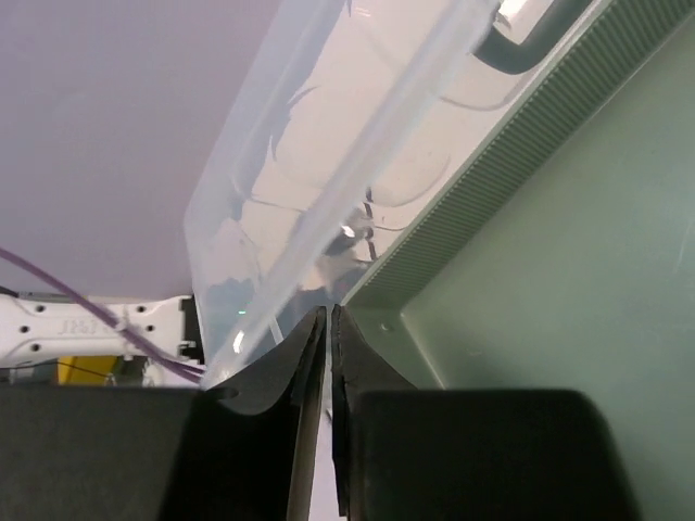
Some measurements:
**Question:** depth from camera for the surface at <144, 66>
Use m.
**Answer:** I'd say 0.588 m.

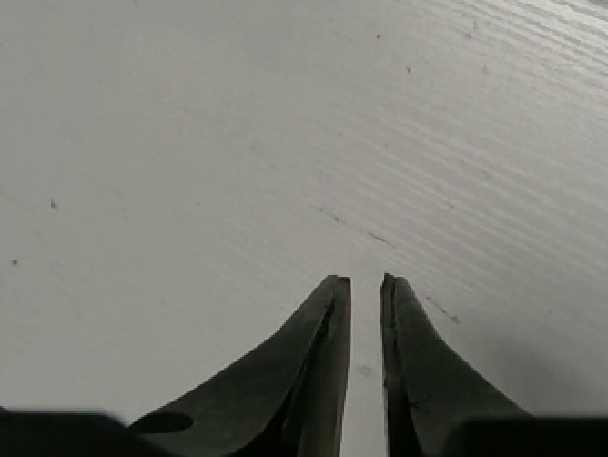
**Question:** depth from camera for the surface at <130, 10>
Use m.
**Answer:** I'd say 0.303 m.

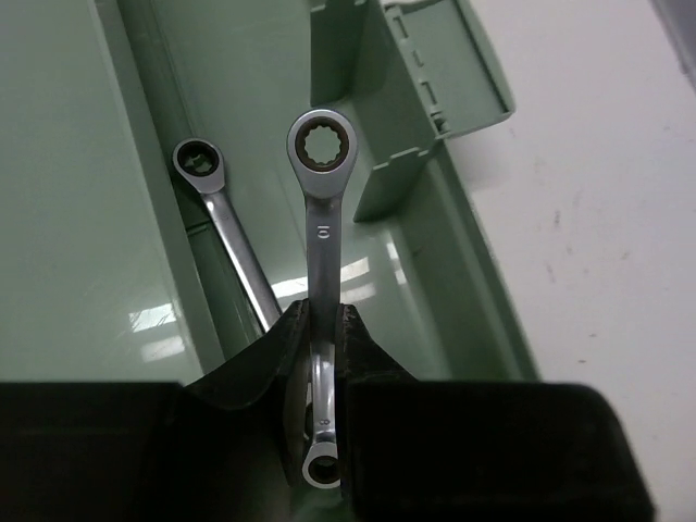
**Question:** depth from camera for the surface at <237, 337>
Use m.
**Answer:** I'd say 0.293 m.

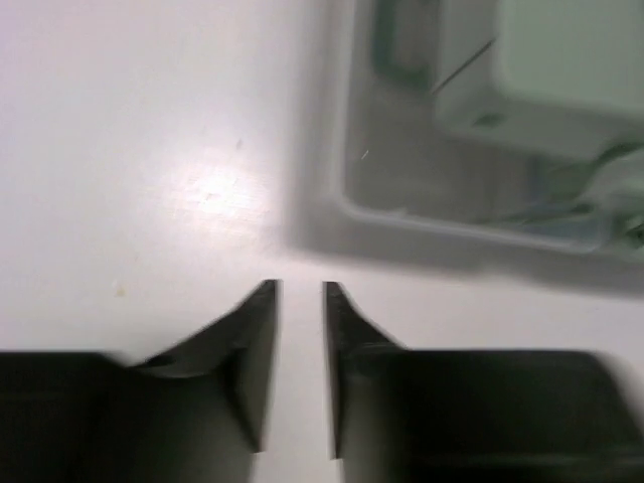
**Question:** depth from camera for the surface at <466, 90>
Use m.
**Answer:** I'd say 0.149 m.

